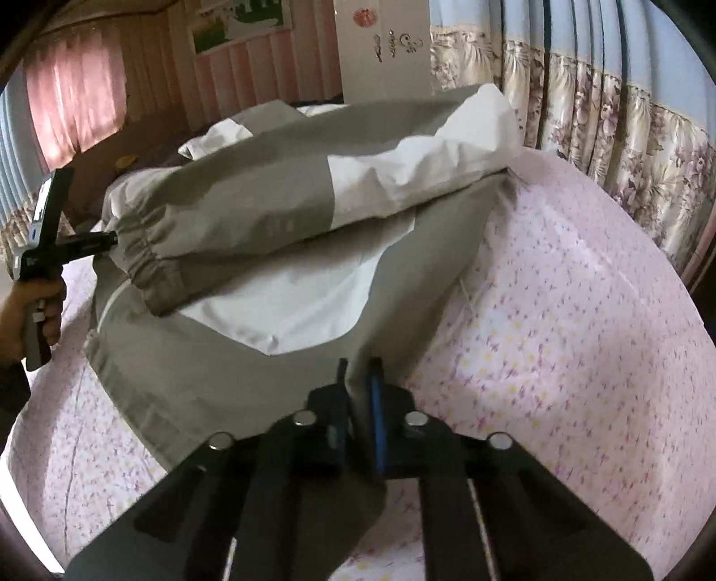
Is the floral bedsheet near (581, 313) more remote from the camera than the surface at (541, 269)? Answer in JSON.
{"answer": false}
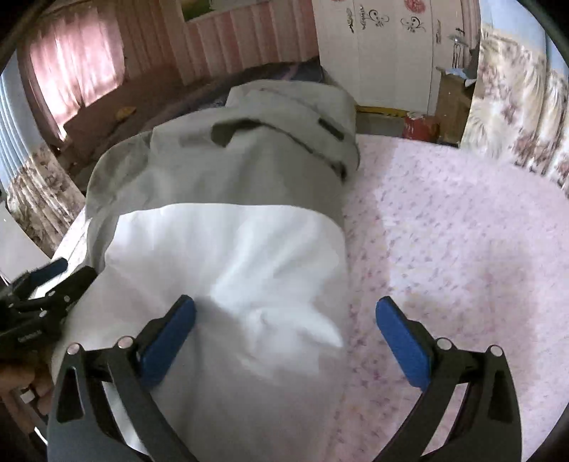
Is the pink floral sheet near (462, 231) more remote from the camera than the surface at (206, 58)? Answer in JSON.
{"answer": false}
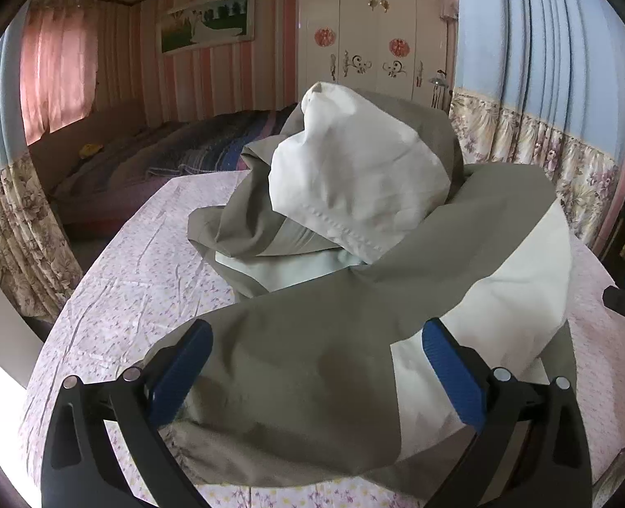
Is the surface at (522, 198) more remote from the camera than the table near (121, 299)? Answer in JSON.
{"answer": false}
